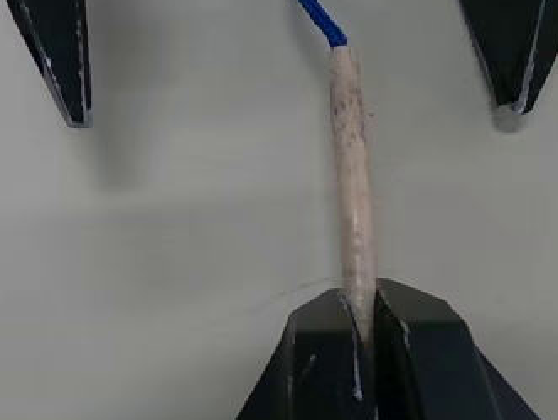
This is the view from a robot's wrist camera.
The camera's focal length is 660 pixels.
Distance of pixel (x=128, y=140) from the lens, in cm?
Somewhere near 11.3 cm.

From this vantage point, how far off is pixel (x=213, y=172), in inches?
Estimated at 4.4 in.

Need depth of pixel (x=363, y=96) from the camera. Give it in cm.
Pixel (x=363, y=96) sits about 11.9 cm away.

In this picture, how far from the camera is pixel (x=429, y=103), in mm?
Estimated at 120 mm.

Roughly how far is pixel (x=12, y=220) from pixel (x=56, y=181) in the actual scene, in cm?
The distance is about 0.9 cm.

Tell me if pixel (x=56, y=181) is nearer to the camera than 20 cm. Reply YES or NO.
YES

